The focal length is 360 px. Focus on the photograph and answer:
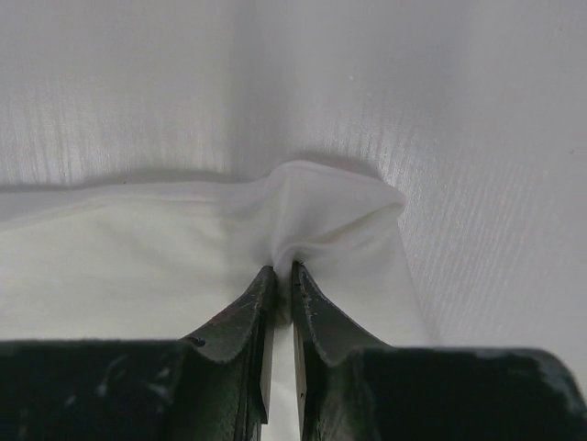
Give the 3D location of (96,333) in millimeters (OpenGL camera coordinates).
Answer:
(-85, -47, -155)

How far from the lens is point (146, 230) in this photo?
0.14m

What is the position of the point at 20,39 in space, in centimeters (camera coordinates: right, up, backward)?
(-8.8, 5.9, -11.4)

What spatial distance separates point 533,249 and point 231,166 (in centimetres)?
12.8

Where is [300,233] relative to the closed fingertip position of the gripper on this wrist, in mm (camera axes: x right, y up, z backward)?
(6, 16, 11)

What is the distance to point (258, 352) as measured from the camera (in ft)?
0.26

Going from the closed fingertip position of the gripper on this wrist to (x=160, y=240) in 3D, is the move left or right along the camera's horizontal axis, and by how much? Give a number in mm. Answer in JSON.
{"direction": "left", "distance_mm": 48}

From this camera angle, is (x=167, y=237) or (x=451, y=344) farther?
(x=451, y=344)

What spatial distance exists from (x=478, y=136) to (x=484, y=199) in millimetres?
25

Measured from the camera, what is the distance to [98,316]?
0.15 m

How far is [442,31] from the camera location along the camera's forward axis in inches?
4.64

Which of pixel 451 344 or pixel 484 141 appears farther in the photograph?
pixel 451 344

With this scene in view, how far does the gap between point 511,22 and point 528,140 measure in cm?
4.1

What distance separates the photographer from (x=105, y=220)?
0.14 metres

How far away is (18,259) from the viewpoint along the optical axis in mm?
141

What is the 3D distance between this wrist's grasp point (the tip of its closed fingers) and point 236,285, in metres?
0.02

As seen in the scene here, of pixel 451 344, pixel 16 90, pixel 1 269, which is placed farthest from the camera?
pixel 451 344

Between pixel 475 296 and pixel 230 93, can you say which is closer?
pixel 230 93

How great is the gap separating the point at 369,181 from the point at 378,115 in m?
0.02

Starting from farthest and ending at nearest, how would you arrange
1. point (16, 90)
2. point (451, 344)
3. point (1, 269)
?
point (451, 344)
point (1, 269)
point (16, 90)

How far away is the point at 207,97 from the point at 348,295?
9.5cm

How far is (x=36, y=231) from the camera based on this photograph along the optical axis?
0.14m

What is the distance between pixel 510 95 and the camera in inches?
4.95

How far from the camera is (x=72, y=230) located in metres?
0.14

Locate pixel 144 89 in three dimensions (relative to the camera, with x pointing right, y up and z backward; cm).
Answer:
(-5.0, 4.5, -12.1)

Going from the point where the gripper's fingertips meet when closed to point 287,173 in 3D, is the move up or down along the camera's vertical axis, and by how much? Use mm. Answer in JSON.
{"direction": "up", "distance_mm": 38}

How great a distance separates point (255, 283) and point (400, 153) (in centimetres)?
7.0
